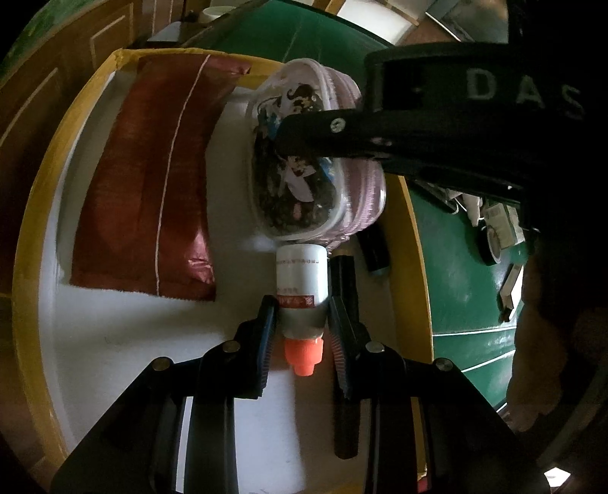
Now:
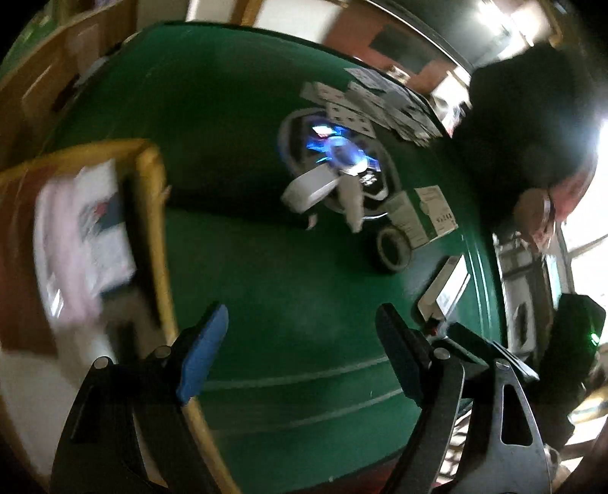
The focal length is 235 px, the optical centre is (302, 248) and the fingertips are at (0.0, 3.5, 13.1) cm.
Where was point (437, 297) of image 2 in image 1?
[511, 291]
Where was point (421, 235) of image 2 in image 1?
[509, 238]
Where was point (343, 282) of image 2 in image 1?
[469, 262]
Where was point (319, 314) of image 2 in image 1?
[459, 282]
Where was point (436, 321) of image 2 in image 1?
[509, 310]
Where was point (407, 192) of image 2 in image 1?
[502, 204]
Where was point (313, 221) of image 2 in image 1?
[457, 208]
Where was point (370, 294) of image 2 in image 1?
[479, 276]
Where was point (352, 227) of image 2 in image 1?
[472, 222]
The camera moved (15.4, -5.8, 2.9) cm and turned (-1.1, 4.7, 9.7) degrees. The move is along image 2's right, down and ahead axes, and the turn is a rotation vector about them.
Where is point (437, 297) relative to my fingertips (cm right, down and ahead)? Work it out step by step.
In image 1: (511, 291)
Lens distortion: too large to triangulate
Depth by eye ≈ 26.6 cm
Right of the camera ≈ 17.8 cm
Down from the camera ≈ 6.4 cm
Offset = (right, down, depth) - fingertips = (17.8, 6.4, 26.6) - (0.0, 3.5, 13.1) = (17.8, 2.9, 13.5) cm
Between the fingers? no
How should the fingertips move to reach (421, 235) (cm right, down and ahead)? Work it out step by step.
In image 1: (509, 238)
Lens distortion: too large to triangulate
Depth by eye ≈ 25.7 cm
Right of the camera ≈ 14.4 cm
Down from the camera ≈ -1.6 cm
Offset = (right, down, depth) - fingertips = (14.4, -1.6, 25.7) - (0.0, 3.5, 13.1) = (14.4, -5.1, 12.6) cm
Between the fingers? no
